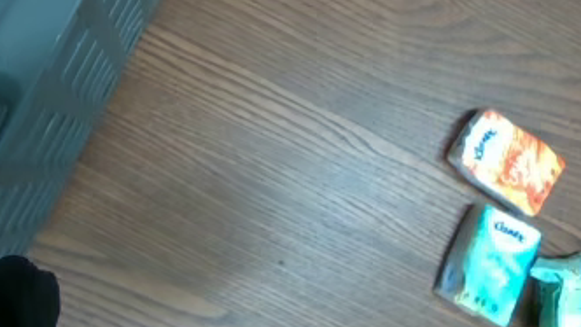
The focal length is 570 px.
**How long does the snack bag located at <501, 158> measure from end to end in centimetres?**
Around 8 cm.

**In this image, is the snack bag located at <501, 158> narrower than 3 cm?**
No.

